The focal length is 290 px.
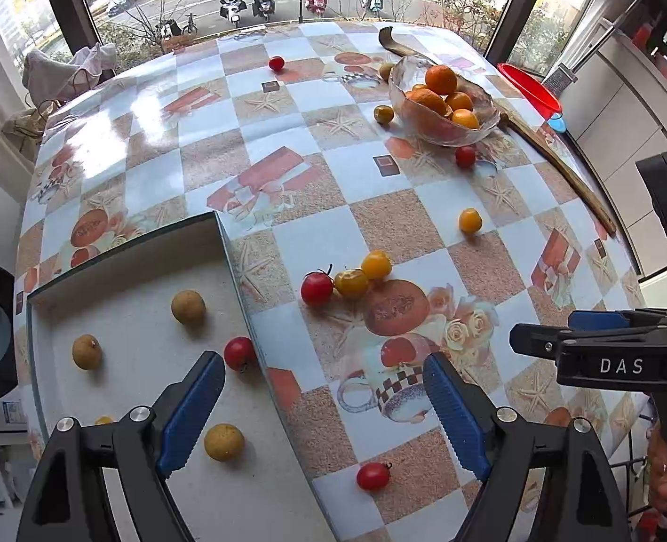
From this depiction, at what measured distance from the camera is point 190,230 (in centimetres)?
19.5

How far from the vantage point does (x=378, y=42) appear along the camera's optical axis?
356mm

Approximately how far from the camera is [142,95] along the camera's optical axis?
283mm

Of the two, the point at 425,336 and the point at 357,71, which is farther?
the point at 357,71

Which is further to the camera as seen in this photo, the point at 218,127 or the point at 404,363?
the point at 218,127

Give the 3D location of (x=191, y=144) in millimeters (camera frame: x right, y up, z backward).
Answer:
(-146, 132, -254)

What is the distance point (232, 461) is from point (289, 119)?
1.027ft

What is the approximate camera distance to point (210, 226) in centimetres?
20.0

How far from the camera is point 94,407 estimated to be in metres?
0.157

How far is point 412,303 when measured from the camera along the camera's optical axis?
0.216m

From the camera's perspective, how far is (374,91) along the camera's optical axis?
0.303 meters

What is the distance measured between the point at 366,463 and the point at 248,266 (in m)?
0.171

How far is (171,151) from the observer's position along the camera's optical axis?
25.0 cm

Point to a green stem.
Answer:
(329,269)

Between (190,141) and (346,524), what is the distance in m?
0.375

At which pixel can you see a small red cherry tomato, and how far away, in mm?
(373,475), 155 mm

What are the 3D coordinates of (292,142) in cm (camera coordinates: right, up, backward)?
(-3.9, 12.6, -26.2)

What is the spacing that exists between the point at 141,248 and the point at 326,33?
1.371ft
